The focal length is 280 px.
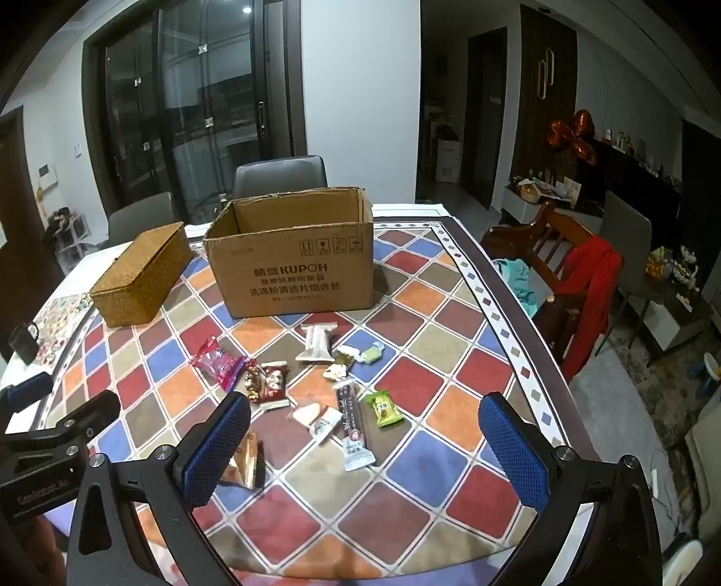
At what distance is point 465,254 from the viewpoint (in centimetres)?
56.1

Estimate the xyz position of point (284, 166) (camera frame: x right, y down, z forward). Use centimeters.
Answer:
(-30.6, -54.8, 92.9)

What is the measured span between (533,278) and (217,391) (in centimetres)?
93.8

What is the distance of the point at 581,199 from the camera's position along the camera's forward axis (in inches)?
76.74

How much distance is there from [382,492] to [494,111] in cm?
319.1

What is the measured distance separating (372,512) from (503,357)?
268 mm

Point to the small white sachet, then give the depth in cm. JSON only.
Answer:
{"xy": [325, 424], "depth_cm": 28.5}

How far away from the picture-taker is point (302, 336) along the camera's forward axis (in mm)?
396

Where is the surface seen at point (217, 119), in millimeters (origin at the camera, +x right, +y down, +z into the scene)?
(-841, -1094, 1152)

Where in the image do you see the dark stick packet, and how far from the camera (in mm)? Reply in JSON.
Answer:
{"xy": [354, 424], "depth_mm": 278}

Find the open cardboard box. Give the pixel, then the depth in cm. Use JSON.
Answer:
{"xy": [293, 271], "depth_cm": 36.8}

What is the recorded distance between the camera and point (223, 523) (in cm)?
19.7

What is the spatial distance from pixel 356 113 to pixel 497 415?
1489 mm

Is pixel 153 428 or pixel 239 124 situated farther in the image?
pixel 239 124

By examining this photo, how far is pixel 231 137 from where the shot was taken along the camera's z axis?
1.247 m

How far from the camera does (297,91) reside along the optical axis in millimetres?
1050

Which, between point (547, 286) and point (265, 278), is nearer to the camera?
point (265, 278)

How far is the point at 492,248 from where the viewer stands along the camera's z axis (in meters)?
0.790

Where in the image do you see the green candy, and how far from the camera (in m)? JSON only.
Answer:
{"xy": [383, 408], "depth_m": 0.296}

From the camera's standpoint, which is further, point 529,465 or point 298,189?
point 298,189

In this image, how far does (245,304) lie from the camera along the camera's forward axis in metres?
0.402
